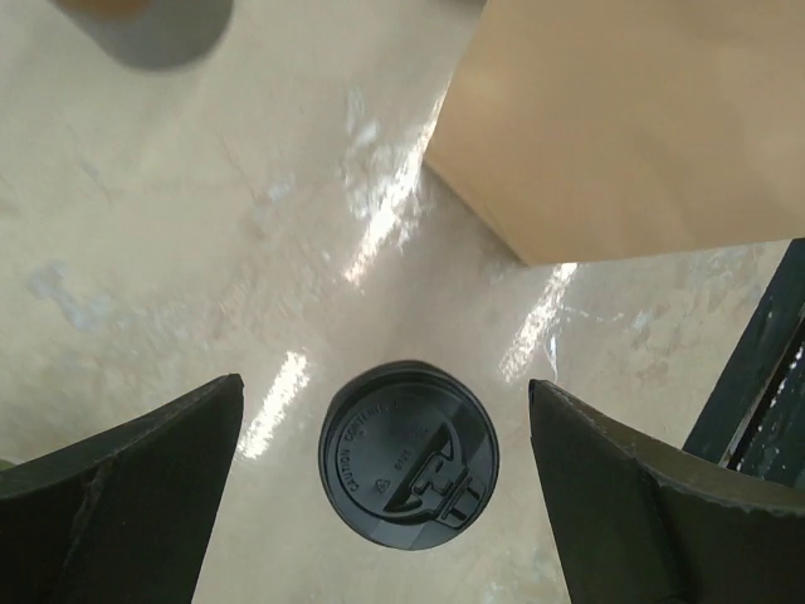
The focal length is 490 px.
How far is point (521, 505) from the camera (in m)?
0.351
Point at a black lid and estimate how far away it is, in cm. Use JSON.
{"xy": [409, 456], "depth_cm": 22.8}
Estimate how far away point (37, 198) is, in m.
0.338
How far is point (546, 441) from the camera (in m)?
0.128
